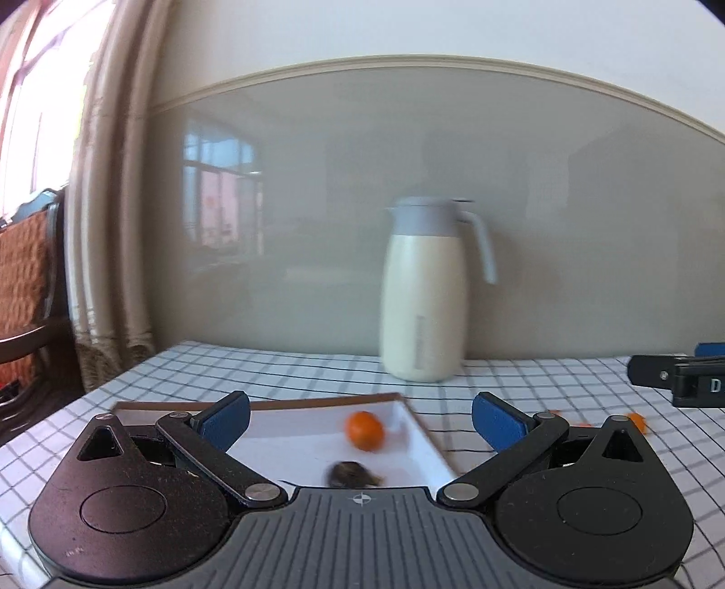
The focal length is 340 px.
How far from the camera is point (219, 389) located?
1.512 ft

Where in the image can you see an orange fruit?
[364,431]

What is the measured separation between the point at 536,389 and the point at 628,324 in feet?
1.010

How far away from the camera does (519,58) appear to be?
471mm

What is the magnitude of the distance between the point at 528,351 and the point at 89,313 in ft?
2.907

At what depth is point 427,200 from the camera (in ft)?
1.487

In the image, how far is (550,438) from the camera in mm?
77

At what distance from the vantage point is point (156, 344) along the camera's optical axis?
0.696 meters

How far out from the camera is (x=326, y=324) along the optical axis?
0.628 metres

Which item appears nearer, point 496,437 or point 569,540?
point 569,540

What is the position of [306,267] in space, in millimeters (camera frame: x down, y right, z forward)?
(-84, -102, 612)

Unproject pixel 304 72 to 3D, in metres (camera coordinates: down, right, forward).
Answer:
(-0.470, -0.113, 0.534)

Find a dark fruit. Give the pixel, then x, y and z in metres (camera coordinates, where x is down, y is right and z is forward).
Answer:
[351, 474], at (0.136, -0.009, 0.264)

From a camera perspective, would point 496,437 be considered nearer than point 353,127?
Yes

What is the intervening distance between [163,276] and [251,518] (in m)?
0.751

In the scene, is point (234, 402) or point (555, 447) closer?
point (555, 447)

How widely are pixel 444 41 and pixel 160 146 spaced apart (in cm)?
64.7

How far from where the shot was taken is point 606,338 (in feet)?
1.811

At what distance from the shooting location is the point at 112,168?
52.4 centimetres
